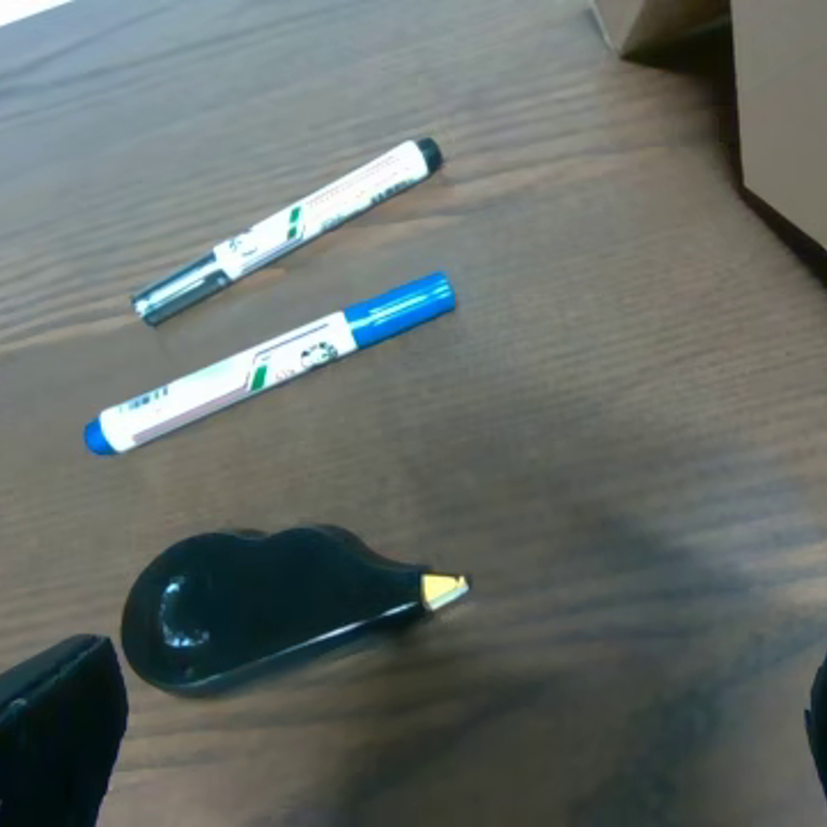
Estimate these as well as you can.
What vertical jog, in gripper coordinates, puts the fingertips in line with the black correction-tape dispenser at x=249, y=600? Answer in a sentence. In the gripper frame, the vertical correction needed to align with the black correction-tape dispenser at x=249, y=600 is 0.064m down.
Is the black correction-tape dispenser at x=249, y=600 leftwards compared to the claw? Yes
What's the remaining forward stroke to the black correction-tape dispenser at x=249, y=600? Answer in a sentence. Measured along the approach axis, the fingertips are short of the black correction-tape dispenser at x=249, y=600 by 0.090m.
